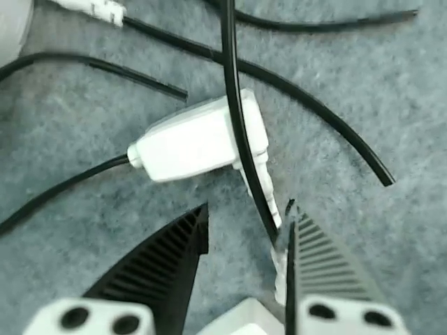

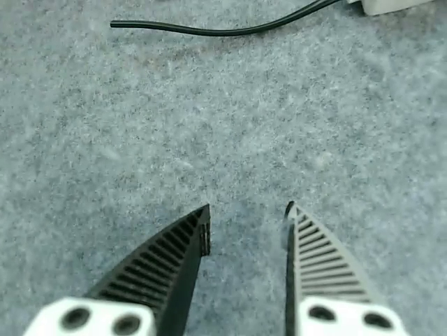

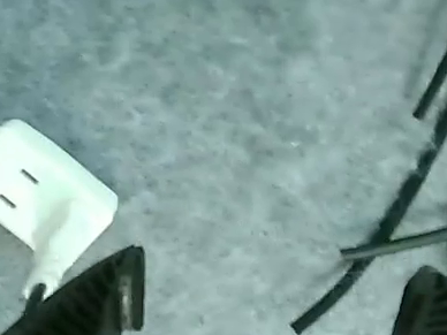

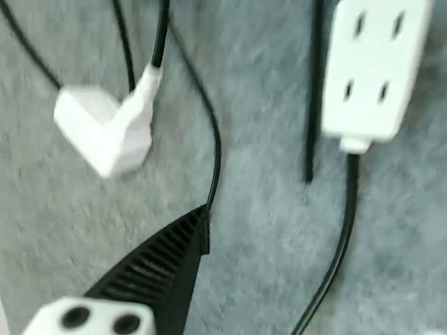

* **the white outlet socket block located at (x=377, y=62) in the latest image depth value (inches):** 4.3
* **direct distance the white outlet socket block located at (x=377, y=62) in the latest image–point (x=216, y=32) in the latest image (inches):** 2.9
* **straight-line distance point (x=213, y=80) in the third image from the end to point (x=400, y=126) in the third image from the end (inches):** 3.7
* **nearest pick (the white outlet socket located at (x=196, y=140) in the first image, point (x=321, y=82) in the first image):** white outlet socket located at (x=196, y=140) in the first image
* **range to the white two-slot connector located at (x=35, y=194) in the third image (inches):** 6.7
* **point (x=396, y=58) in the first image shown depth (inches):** 5.1
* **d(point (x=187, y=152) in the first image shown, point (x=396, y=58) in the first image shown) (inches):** 3.7
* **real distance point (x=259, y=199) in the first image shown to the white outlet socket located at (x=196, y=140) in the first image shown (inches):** 1.3
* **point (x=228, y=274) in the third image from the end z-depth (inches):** 5.7
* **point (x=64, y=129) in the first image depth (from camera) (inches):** 5.7
